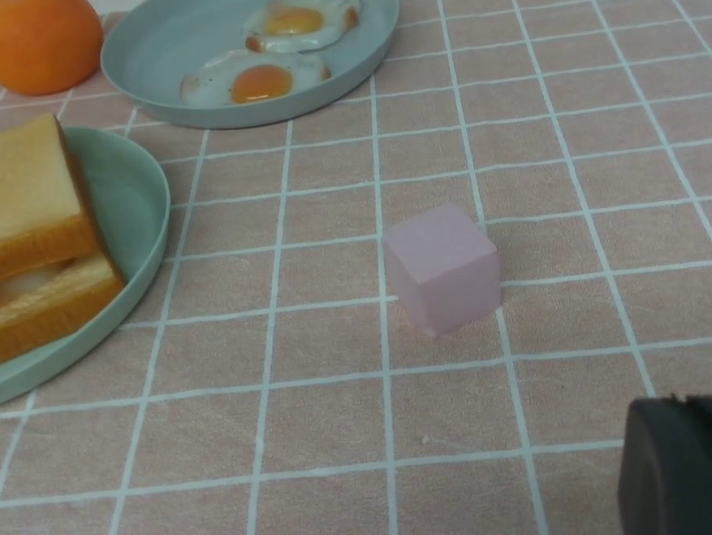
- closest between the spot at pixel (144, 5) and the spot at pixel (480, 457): The spot at pixel (480, 457).
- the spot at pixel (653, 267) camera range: 11.9 inches.
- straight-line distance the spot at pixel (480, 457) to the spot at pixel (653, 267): 4.5 inches.
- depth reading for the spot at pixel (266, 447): 10.6 inches.
